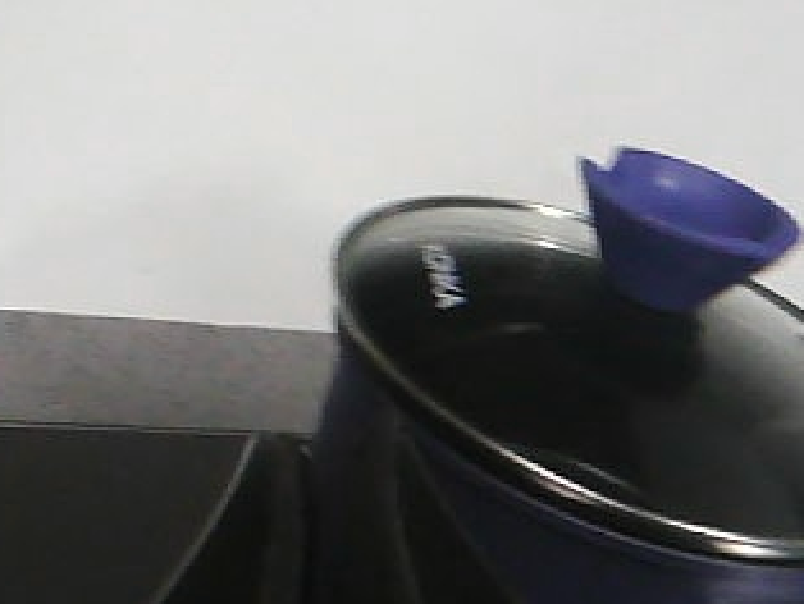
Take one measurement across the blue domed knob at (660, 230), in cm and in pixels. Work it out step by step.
Actual size ≈ 4.3 cm
Edge pixels: (591, 208), (764, 265)
Size in pixels = √((764 - 591)² + (265 - 208)²) = 182 px
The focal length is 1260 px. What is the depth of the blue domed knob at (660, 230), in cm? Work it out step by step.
Depth = focal length × actual size / size in pixels = 1260 × 4.3 / 182 = 29.8 cm
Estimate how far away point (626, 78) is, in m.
0.608
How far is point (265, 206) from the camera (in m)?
0.592
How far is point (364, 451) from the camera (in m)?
0.108
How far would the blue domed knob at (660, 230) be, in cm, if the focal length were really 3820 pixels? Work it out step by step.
Depth = focal length × actual size / size in pixels = 3820 × 4.3 / 182 = 90.3 cm
